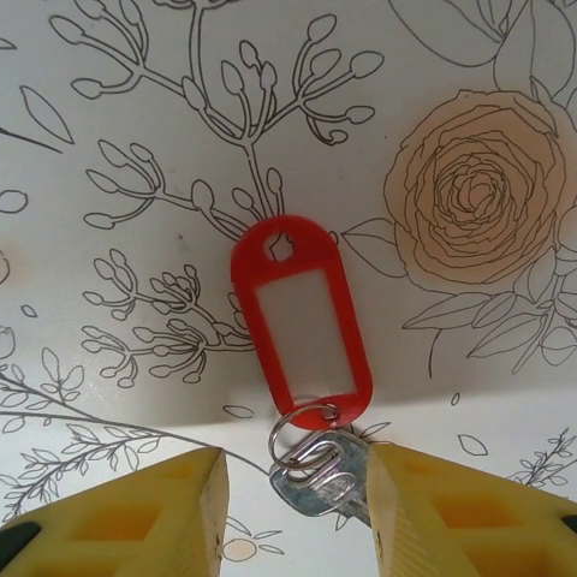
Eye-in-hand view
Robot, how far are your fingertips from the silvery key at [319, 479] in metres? Approximately 0.023 m.
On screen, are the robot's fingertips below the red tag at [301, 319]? Yes.
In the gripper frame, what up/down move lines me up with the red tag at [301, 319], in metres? Shift 0.024 m up.
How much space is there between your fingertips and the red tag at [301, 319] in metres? 0.030 m away.
